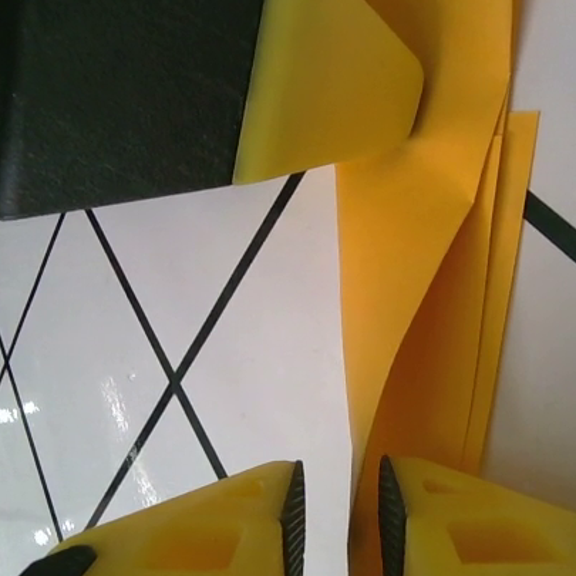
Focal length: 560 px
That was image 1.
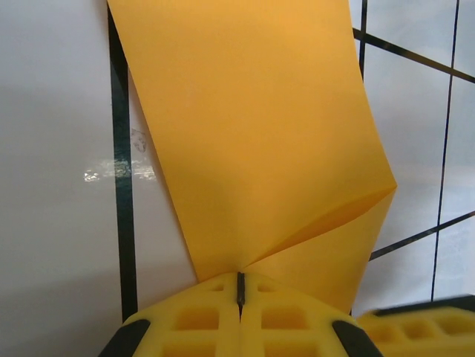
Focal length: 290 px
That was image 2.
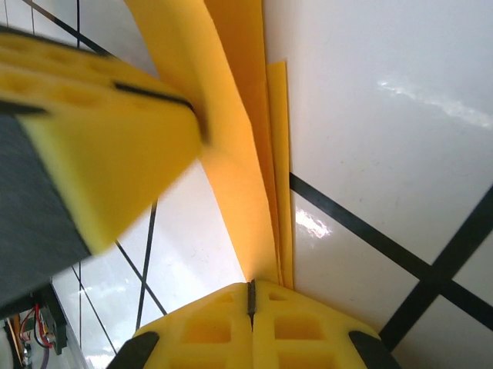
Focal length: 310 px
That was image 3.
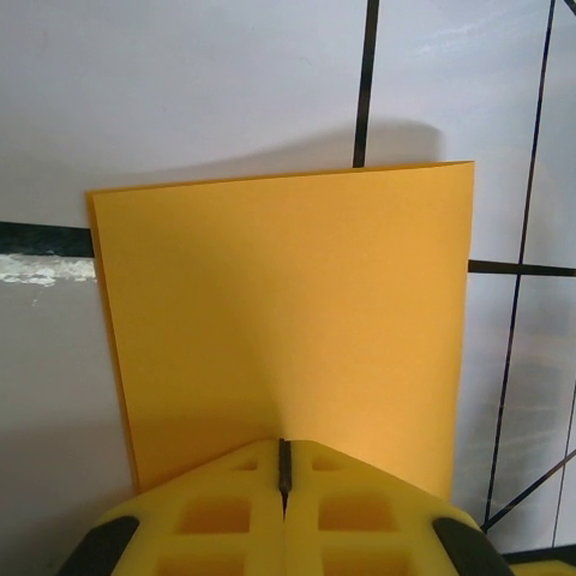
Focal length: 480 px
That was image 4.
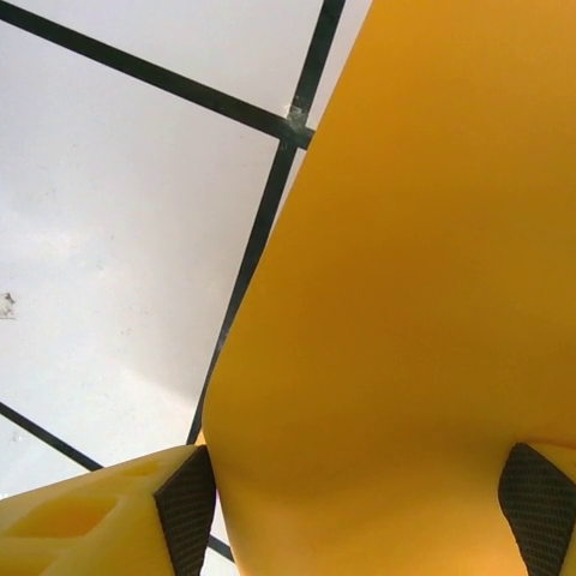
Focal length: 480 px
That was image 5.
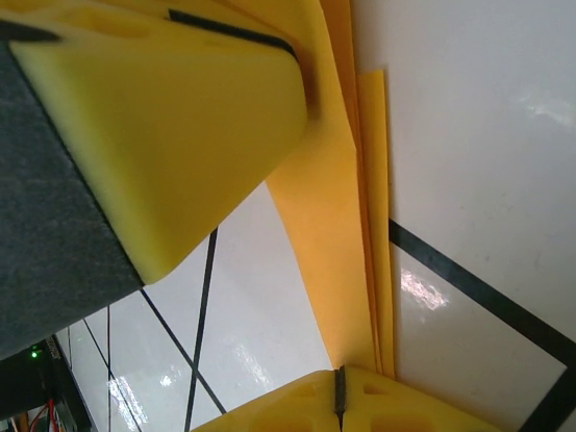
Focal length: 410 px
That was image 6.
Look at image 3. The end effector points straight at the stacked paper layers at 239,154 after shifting 4 millimeters to the left and 43 millimeters up.
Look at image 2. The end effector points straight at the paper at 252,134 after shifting 4 millimeters to the right and 44 millimeters up.
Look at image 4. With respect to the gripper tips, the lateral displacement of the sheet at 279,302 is 1 millimeter to the left.
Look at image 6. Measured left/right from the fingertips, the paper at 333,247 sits 2 millimeters to the left.
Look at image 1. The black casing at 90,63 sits 75 millimeters from the gripper's fingertips.
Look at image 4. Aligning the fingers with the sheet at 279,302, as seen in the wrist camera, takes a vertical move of 30 millimeters up.
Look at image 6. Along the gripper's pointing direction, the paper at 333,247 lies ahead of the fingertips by 11 millimeters.
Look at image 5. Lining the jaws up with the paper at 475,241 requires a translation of 19 millimeters to the right and 43 millimeters up.
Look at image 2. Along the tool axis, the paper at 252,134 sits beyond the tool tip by 20 millimeters.
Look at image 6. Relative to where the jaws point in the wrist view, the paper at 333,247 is 31 millimeters up.
